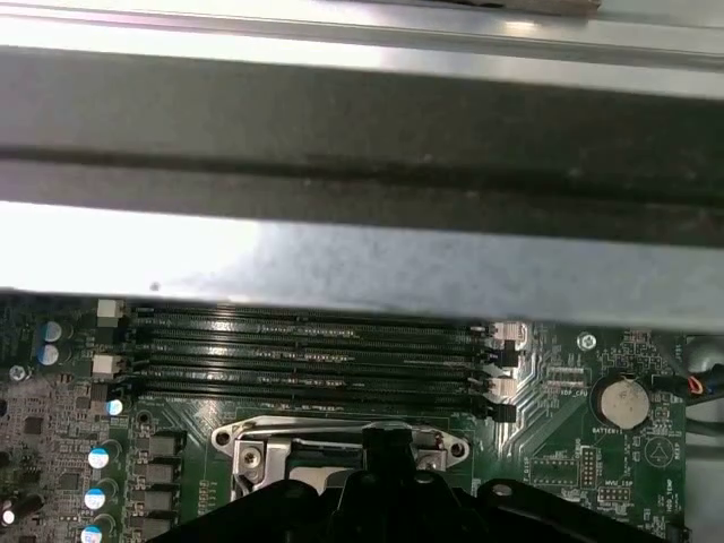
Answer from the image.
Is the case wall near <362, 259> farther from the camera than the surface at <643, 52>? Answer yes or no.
no
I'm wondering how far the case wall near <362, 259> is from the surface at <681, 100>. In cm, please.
2.8 cm
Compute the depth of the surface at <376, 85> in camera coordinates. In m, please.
0.034 m
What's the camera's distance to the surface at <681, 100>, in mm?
35 mm
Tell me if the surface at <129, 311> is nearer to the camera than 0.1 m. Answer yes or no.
no
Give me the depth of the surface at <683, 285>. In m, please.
0.035 m
